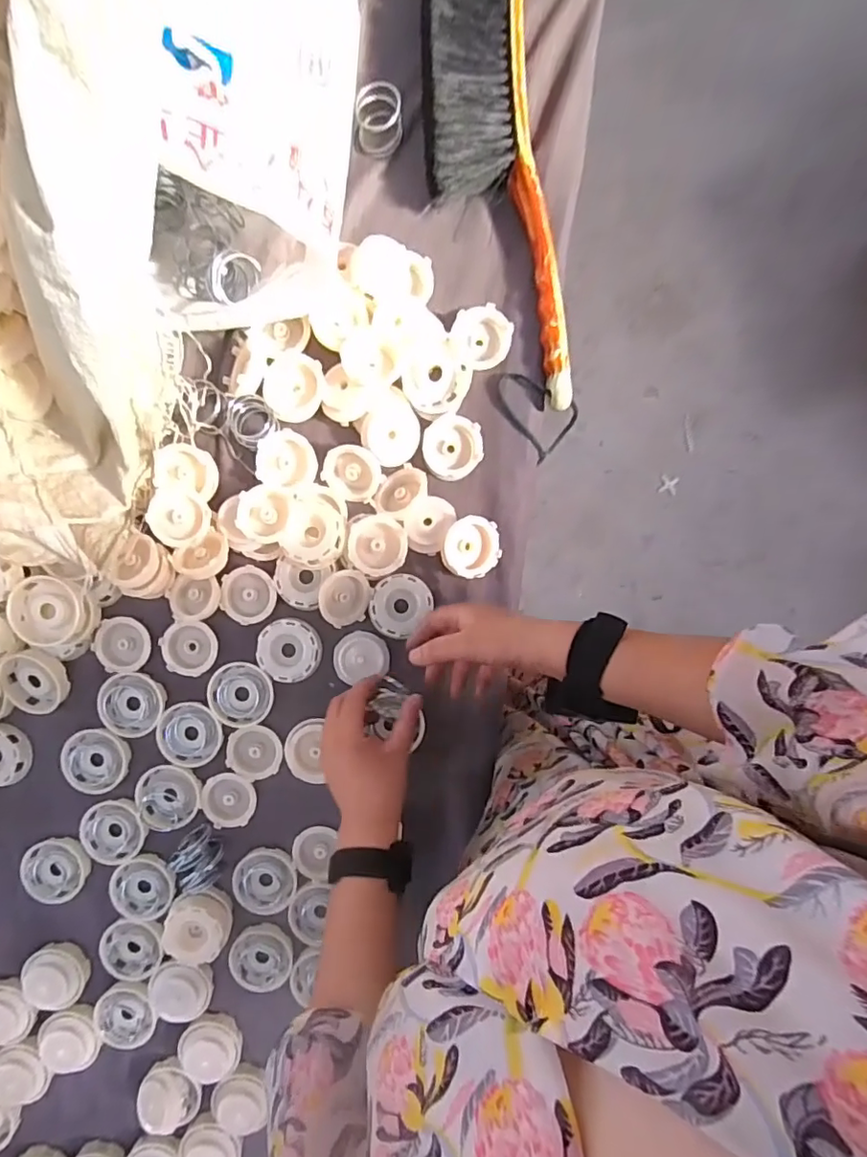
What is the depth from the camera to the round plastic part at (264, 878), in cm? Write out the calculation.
Edge pixels: (264, 848), (264, 916)
True span across the line of sight ≈ 6.8 cm
Span in pixels = 916 - 848 = 68 px
Focal length ≈ 550 px
Depth = focal length * true span / span in pixels = 550 * 6.8 / 68 = 55.0 cm
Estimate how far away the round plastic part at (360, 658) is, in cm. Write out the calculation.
Edge pixels: (332, 659), (389, 659)
True span across the line of sight ≈ 5.5 cm
Span in pixels = 389 - 332 = 57 px
Depth = focal length * true span / span in pixels = 550 * 5.5 / 57 = 53.1 cm
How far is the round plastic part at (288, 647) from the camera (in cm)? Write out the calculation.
Edge pixels: (256, 651), (322, 651)
True span across the line of sight ≈ 6.3 cm
Span in pixels = 322 - 256 = 66 px
Depth = focal length * true span / span in pixels = 550 * 6.3 / 66 = 52.5 cm
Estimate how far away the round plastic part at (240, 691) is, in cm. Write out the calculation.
Edge pixels: (206, 694), (274, 694)
True span across the line of sight ≈ 6.5 cm
Span in pixels = 274 - 206 = 68 px
Depth = focal length * true span / span in pixels = 550 * 6.5 / 68 = 52.6 cm
